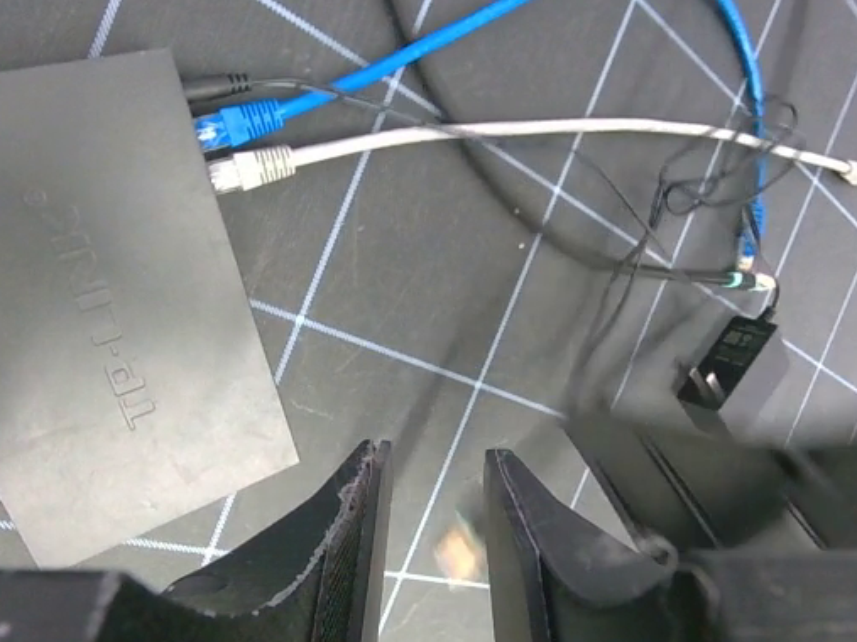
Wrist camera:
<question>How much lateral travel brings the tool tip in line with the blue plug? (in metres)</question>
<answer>0.072 left</answer>
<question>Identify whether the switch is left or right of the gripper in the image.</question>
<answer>left</answer>
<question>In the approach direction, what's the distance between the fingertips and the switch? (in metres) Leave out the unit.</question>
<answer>0.080</answer>
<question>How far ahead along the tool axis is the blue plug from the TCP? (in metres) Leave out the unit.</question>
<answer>0.139</answer>
